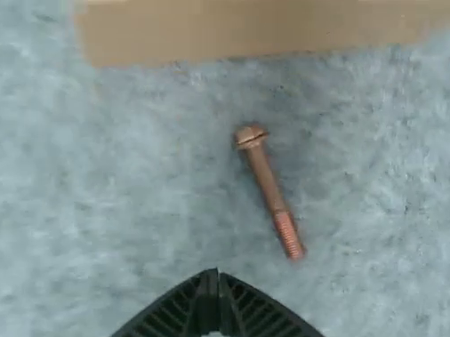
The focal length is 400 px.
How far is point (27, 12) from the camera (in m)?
0.19
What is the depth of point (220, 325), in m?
0.11
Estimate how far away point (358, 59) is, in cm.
23.3
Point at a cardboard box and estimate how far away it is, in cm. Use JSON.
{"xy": [262, 27], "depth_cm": 18.6}
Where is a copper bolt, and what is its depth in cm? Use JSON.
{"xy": [269, 190], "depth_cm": 21.1}
